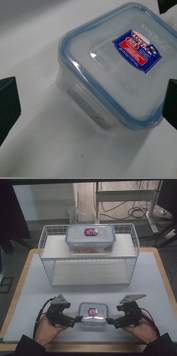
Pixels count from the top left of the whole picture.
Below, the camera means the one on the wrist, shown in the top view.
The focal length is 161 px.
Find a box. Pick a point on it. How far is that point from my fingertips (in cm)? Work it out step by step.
Where the fingertips would meet: pixel (94, 91), depth ≈ 11.2 cm
Box: pixel (126, 68), depth ≈ 12.1 cm
Forward = object depth − fingertip depth = 12.1 − 11.2 = 0.9 cm
Right of the fingertips ≈ 2.5 cm
Down from the fingertips ≈ -1.7 cm
Straight-line distance = √(forward² + right² + down²) = √(0.9² + 2.5² + (-1.7)²) = 3.2 cm
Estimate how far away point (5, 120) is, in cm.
7.9
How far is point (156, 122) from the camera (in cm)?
10.9
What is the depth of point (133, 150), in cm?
14.7
